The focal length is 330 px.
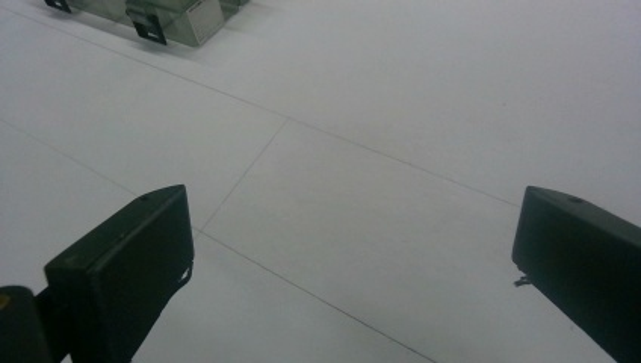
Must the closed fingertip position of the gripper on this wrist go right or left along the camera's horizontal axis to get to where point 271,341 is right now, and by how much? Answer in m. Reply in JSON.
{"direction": "left", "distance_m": 0.031}

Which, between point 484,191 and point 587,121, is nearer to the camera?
point 484,191

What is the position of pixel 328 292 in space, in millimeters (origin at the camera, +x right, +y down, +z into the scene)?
(4, 55, 161)

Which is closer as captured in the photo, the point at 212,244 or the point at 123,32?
the point at 212,244

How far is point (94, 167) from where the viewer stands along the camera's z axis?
20.8cm

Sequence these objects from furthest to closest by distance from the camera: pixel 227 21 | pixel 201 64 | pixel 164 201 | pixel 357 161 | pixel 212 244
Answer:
pixel 227 21 → pixel 201 64 → pixel 357 161 → pixel 212 244 → pixel 164 201

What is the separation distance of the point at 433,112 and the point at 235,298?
166 mm

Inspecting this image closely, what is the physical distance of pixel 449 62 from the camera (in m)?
0.24

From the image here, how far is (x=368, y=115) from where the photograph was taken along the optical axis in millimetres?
220

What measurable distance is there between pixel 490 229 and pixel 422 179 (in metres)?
0.04

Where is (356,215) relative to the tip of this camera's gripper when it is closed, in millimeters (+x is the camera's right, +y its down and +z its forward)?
(11, 12, 69)

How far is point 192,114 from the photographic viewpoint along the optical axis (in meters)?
0.23

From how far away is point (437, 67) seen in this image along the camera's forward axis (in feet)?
0.79

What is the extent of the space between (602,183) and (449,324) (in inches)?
4.89

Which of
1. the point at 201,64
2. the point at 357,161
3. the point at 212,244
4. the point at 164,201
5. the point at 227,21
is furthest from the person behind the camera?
the point at 227,21

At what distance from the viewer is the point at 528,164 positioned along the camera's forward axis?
0.19 meters

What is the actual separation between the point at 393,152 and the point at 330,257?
78 mm

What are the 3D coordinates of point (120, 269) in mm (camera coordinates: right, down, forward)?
(-38, 17, 61)

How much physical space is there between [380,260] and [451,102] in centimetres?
12.4

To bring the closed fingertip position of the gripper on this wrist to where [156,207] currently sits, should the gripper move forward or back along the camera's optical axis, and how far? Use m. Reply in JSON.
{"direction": "back", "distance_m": 0.038}

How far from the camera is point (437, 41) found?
0.26 meters

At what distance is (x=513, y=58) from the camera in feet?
0.79

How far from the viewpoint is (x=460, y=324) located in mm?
151

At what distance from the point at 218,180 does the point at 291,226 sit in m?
0.06

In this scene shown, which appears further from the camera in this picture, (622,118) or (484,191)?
(622,118)

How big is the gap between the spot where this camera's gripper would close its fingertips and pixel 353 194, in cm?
7.7

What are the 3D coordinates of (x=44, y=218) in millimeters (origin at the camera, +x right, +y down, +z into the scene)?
(-161, 22, 190)
